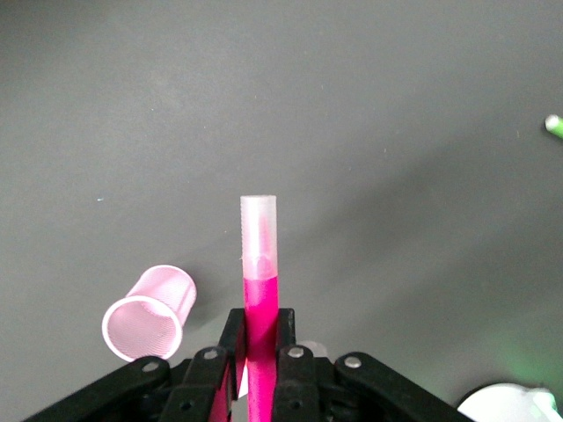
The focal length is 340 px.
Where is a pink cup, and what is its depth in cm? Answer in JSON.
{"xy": [143, 323], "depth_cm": 44.4}
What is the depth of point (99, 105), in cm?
41.4
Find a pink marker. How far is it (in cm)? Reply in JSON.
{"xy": [257, 208], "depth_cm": 14.7}
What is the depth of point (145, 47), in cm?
39.8
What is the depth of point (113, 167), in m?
0.434
